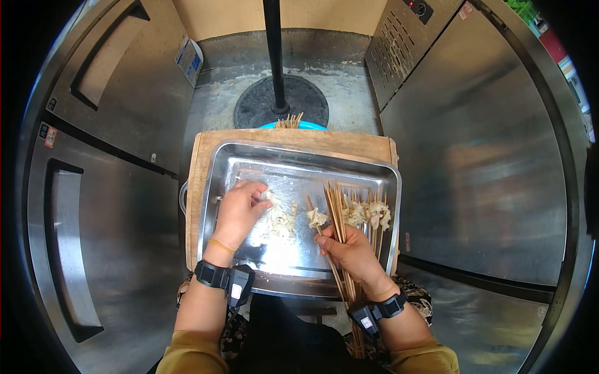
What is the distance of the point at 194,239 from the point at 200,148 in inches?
8.27

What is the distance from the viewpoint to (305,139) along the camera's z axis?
0.41m

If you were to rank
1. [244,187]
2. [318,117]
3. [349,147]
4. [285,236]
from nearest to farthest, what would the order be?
1. [244,187]
2. [285,236]
3. [349,147]
4. [318,117]

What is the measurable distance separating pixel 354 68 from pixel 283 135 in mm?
765

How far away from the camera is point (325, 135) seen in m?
0.41

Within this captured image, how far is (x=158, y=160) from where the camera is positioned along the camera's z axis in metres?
0.42

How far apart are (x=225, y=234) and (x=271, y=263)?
0.30 meters

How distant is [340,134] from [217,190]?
0.965 feet

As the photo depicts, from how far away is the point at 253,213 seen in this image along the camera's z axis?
308mm

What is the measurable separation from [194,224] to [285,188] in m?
0.22

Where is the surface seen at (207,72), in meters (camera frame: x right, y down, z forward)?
(-0.510, -0.611, 0.745)

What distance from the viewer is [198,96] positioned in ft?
2.56

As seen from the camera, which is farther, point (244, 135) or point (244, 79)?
point (244, 79)

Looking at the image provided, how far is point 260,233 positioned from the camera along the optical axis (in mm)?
371

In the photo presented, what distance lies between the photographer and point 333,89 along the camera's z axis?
2.785 ft

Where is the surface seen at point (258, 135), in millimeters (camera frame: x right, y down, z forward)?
(-108, -125, 405)

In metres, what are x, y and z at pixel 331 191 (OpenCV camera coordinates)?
(0.039, 0.000, 0.308)

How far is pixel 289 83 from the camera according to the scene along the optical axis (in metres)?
0.78

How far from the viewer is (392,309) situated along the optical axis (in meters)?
0.24

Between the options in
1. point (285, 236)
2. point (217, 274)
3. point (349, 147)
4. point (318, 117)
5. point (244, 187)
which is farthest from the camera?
point (318, 117)

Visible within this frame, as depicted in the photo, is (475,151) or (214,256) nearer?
(214,256)

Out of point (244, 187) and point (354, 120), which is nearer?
point (244, 187)

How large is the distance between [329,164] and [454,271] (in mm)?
391
